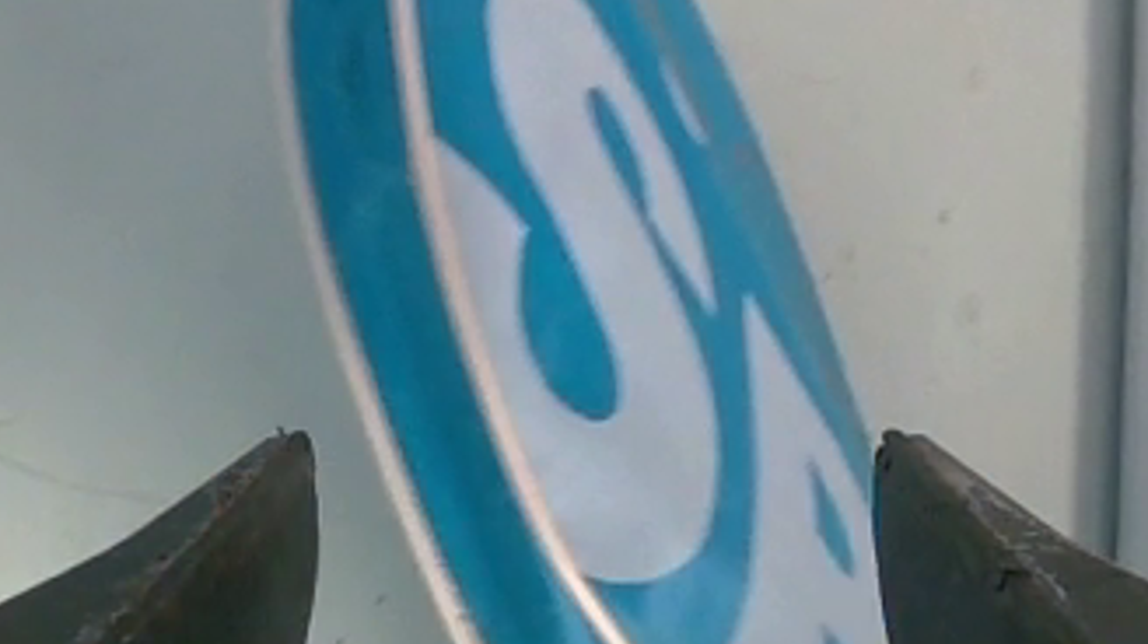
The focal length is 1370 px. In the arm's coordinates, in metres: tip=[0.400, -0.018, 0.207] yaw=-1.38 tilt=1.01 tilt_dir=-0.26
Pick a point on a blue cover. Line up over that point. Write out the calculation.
Blue cover: at (614, 418)
Going straight down, the gripper lands at: (410, 435)
Error right in the picture ≈ 0.037 m
Error up in the picture ≈ 0.000 m
Picture right, in the arm's axes = (cos(yaw), sin(yaw)) = (cos(-1.38), sin(-1.38)) = (0.190, -0.982)
Picture up, in the arm's axes = (-sin(yaw), cos(yaw)) = (0.982, 0.190)
Move = error right * picture right + error up * picture up = 0.037 * (0.190, -0.982) + 0.000 * (0.982, 0.190) = (0.007, -0.036) m
New position = tip + move = (0.400, -0.018) + (0.007, -0.036) = (0.407, -0.054) m
Length of the move = sqrt(0.007^2 + (-0.036)^2) = 0.037 m
Lined up before moving (within 0.02 m)? 0.037 >= 0.02, so no
